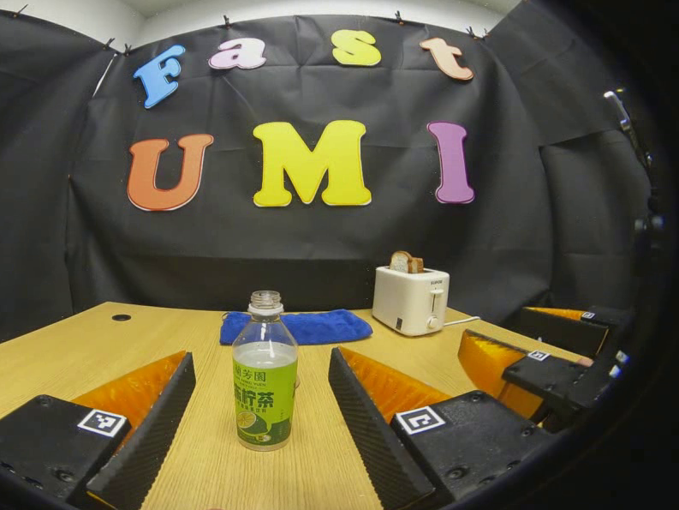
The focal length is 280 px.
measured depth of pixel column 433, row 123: 81 cm
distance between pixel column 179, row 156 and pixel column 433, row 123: 86 cm
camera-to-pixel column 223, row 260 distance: 72 cm
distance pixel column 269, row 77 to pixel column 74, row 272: 103 cm
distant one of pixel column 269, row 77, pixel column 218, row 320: pixel column 269, row 77
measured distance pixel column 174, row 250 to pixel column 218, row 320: 28 cm
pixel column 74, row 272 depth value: 59 cm
